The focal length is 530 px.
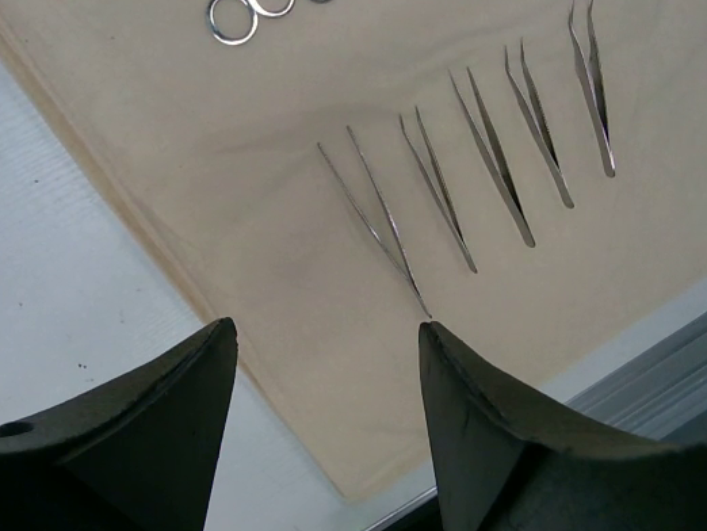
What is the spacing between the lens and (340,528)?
1.344ft

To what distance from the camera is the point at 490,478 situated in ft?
0.251

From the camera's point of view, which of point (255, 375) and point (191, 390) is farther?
point (255, 375)

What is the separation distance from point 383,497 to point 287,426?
0.104 m

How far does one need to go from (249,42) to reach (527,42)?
0.567 feet

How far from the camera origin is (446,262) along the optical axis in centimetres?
36.5

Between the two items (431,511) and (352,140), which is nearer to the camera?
(352,140)

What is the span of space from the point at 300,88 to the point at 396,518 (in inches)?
12.94

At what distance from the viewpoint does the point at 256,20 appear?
29.9 centimetres

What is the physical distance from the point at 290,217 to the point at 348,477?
20.1cm

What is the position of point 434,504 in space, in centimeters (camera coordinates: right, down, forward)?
(6.4, 19.0, 42.1)

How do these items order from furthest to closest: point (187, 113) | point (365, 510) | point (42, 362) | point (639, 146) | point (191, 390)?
point (365, 510) → point (639, 146) → point (42, 362) → point (187, 113) → point (191, 390)

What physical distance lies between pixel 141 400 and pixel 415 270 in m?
0.285

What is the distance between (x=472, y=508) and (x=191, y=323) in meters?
0.279

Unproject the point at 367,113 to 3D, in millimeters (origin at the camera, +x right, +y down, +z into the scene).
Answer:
(9, -93, 326)

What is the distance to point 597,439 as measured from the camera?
0.069 m

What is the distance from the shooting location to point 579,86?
352 mm

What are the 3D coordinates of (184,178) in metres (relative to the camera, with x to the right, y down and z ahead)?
(-0.099, -0.051, 0.312)

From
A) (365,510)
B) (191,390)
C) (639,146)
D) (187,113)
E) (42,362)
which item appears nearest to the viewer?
(191,390)

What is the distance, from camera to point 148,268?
32.3 cm

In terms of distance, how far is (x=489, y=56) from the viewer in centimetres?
33.4

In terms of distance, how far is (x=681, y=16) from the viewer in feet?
1.164
